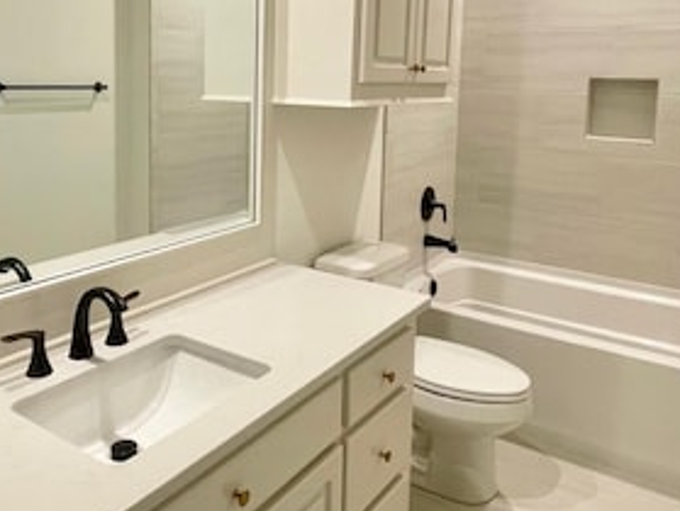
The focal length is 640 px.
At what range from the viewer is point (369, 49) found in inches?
65.6

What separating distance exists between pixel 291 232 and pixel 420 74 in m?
0.63

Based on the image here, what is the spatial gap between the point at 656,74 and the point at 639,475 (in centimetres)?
154

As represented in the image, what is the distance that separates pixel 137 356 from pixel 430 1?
1333mm

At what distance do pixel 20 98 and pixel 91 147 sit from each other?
248mm

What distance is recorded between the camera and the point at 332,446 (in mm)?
1435

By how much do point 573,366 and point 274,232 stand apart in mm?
1249

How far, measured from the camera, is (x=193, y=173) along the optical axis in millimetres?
1807

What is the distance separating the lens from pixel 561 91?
2877 millimetres

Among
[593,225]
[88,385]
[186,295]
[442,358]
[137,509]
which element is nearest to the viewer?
[137,509]

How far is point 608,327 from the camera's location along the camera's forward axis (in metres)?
2.96

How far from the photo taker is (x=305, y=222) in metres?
2.03

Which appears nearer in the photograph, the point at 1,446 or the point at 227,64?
the point at 1,446

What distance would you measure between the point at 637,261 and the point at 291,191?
1.73 metres

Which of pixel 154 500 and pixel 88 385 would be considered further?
pixel 88 385

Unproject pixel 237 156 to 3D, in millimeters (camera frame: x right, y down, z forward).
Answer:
(-307, -298, 1817)

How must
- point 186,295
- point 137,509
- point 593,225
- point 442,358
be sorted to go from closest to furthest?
point 137,509
point 186,295
point 442,358
point 593,225

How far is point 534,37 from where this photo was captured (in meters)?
2.87

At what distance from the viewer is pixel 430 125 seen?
110 inches

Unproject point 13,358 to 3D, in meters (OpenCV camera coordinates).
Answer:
(-0.66, 0.20, 1.26)

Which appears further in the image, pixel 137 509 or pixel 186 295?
pixel 186 295

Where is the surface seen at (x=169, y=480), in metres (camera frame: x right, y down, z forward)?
(-0.25, 0.31, 0.96)

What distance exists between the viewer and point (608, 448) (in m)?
2.48
